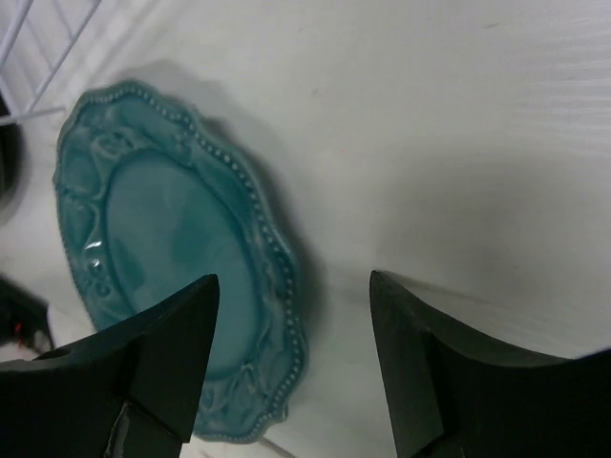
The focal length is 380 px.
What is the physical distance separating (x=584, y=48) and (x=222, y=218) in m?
0.14

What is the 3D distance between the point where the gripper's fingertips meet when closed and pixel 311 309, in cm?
2.9

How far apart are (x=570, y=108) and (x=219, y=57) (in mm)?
130

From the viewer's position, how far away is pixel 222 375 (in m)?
0.21

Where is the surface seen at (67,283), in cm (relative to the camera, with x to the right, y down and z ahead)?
(-21.5, 4.7, 33.5)

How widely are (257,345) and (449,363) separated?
0.13 metres

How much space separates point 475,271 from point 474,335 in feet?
0.15

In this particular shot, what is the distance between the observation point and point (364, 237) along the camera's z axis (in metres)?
0.14

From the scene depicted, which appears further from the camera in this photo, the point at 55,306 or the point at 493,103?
the point at 55,306

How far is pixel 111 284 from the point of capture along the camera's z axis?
0.26 meters

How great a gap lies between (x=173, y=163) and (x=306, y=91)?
8.0 centimetres

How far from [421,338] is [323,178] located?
0.08m

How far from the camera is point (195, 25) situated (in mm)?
162

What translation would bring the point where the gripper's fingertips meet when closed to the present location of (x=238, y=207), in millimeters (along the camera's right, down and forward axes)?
(-24, -29, 10)

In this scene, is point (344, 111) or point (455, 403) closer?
point (455, 403)

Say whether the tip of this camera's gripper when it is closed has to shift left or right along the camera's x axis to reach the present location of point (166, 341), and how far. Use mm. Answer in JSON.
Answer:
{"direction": "left", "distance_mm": 30}

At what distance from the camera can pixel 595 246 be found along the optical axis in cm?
10.3

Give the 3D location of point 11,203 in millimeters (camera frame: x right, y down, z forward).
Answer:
(-283, -27, 357)

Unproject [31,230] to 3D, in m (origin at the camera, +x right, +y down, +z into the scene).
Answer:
(-0.258, -0.001, 0.349)

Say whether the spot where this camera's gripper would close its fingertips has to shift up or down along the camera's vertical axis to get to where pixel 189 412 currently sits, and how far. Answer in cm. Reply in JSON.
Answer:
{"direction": "down", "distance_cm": 3.4}

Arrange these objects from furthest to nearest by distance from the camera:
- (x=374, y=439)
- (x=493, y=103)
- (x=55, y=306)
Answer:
1. (x=55, y=306)
2. (x=374, y=439)
3. (x=493, y=103)

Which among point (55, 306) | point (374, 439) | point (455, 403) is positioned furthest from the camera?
point (55, 306)

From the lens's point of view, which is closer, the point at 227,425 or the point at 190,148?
the point at 190,148

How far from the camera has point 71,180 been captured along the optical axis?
233 mm

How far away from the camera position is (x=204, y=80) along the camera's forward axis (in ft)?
0.55

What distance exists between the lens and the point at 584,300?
0.11 meters

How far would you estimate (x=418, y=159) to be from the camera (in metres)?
0.12
